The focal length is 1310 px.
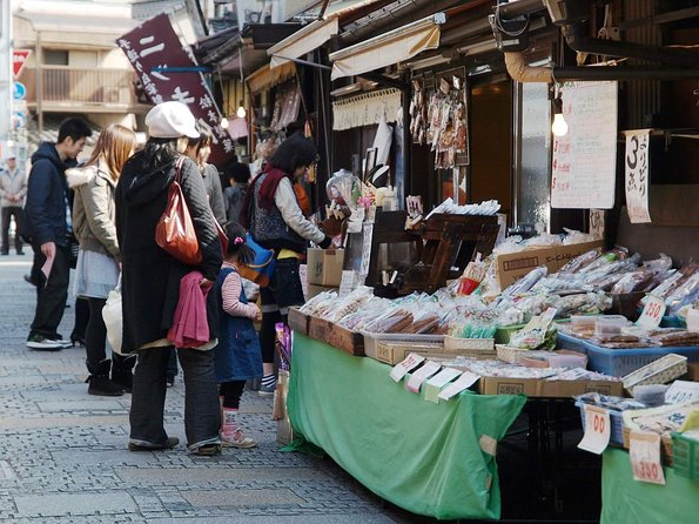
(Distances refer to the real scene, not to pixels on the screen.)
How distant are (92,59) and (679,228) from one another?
47.9 meters

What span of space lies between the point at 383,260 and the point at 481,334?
2.69m

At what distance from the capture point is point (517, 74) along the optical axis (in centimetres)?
803

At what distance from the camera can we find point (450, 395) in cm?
580

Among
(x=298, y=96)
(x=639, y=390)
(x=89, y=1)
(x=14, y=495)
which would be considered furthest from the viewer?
(x=89, y=1)

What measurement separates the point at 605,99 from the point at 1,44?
36906mm

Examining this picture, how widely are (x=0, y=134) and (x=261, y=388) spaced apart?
3341cm

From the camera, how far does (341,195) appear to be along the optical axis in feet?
39.0

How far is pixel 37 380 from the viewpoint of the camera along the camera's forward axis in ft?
37.2

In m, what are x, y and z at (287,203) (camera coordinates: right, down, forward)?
(-0.49, -0.46, 10.29)

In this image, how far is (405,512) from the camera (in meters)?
6.79

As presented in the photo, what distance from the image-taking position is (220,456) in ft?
26.7

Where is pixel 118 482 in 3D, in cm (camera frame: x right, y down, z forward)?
(-129, 123, 736)

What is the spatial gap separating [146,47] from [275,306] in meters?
9.02

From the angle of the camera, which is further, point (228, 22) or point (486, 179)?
point (228, 22)

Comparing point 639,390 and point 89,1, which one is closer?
point 639,390

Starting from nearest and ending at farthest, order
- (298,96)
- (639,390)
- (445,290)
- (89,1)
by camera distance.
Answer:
(639,390)
(445,290)
(298,96)
(89,1)

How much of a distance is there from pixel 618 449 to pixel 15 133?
3871cm

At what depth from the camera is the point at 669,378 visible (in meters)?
5.73

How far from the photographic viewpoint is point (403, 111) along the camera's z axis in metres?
12.6

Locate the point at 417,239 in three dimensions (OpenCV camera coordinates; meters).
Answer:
(0.49, -0.16, 9.42)

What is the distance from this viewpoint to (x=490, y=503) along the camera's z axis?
573 centimetres

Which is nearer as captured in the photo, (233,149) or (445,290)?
(445,290)
